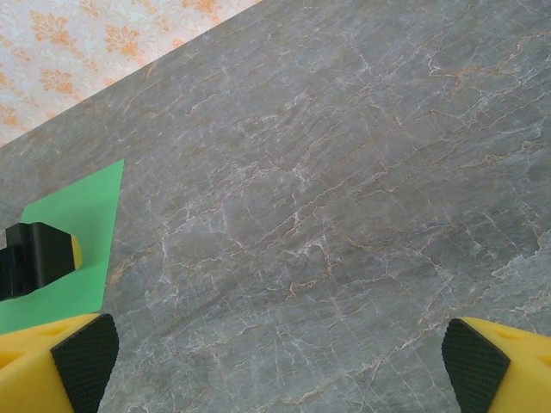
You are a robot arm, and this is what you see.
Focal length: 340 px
Query: Is the spot at pixel (510, 222) in front of the spot at pixel (46, 146), as seen from the camera?
Result: Yes
Query: Length of the straight line joining the spot at pixel (195, 308) and the spot at pixel (131, 32)?
Result: Approximately 422 millimeters
Query: Estimate depth: the spot at pixel (127, 173).
Result: Approximately 405 millimeters
Query: the camera and the spot at pixel (195, 308) less than 200 millimeters apart?
Result: No
Query: distance camera the spot at pixel (399, 181)
Result: Approximately 248 millimeters
Query: Any idea how far the spot at pixel (267, 255) is from the spot at pixel (127, 173)?
Result: Approximately 234 millimeters
Query: Based on this photo, what's the distance between the spot at pixel (510, 222) and the spot at pixel (46, 146)?
Result: Approximately 629 millimeters
